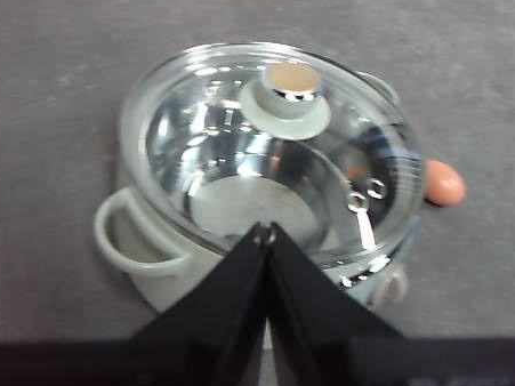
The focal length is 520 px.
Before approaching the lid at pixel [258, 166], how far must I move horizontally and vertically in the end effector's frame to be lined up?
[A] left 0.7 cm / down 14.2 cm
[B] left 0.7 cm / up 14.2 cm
A
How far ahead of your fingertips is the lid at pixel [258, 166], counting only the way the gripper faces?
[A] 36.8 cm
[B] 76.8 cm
A
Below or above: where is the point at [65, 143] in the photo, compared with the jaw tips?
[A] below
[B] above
B
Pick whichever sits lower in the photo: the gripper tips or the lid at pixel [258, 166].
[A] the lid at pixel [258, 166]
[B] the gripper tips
B
